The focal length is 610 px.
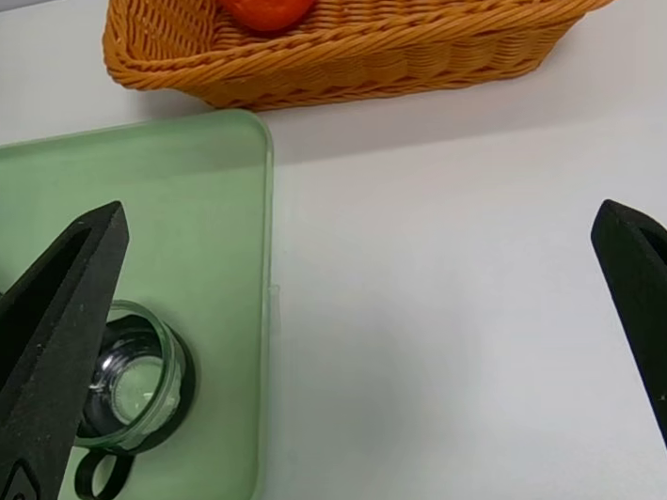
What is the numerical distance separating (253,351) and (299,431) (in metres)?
0.054

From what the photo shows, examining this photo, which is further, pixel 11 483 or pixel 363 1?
pixel 363 1

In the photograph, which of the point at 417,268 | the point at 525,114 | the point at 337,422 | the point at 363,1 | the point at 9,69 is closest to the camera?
the point at 337,422

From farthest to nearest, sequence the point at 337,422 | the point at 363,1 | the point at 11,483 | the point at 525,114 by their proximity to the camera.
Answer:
1. the point at 363,1
2. the point at 525,114
3. the point at 337,422
4. the point at 11,483

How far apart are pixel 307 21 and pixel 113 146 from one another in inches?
6.45

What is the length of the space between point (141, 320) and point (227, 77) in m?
0.142

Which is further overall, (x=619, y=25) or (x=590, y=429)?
(x=619, y=25)

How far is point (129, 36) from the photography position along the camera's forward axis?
36.4 centimetres

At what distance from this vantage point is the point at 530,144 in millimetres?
382

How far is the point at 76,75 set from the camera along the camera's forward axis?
0.482 meters

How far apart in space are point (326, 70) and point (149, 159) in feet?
0.463

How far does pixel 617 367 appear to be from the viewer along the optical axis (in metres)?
0.311

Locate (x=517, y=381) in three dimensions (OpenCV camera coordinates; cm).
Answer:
(9.3, 6.7, 31.7)

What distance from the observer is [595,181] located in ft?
1.186

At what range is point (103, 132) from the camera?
0.428 m

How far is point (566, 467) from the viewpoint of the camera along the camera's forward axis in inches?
11.56

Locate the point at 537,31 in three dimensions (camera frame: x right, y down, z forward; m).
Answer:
(0.107, -0.115, 0.327)

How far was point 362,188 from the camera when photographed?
38.8 cm

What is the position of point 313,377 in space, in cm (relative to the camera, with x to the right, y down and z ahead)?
(-1.1, 7.0, 33.7)

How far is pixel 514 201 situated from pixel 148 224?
0.760 feet

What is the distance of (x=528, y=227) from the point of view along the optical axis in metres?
0.356

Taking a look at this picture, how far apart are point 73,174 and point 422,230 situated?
0.251 metres

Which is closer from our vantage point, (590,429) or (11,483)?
(11,483)
